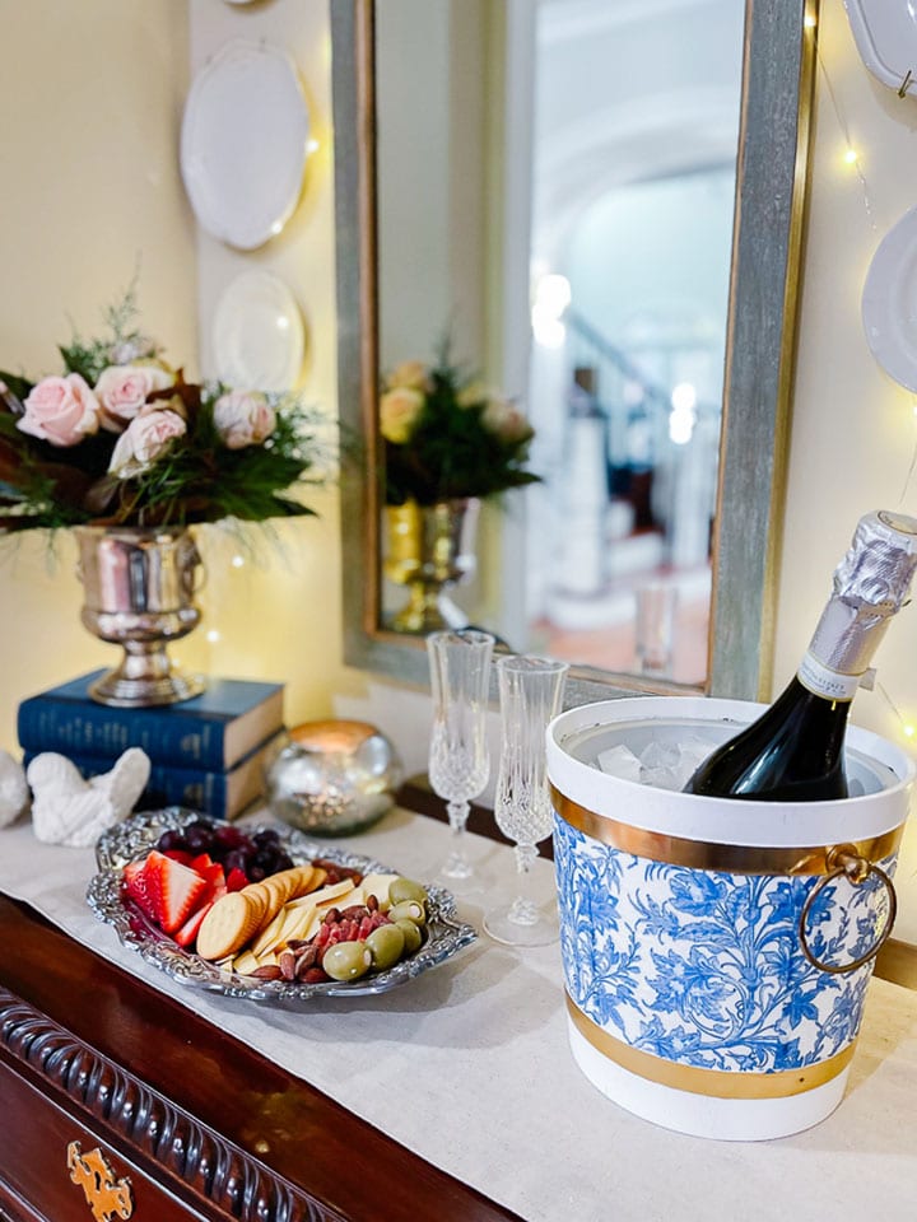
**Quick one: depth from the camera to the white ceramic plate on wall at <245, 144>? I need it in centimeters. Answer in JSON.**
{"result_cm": 152.7}

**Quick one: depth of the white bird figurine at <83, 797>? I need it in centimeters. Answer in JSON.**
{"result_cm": 133.4}

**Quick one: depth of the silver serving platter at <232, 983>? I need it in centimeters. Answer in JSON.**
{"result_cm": 109.7}

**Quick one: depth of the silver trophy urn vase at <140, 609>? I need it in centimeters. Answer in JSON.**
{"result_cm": 142.9}

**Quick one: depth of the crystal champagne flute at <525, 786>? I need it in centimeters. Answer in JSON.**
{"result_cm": 120.9}

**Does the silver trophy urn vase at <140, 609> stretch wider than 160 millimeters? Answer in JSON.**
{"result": false}

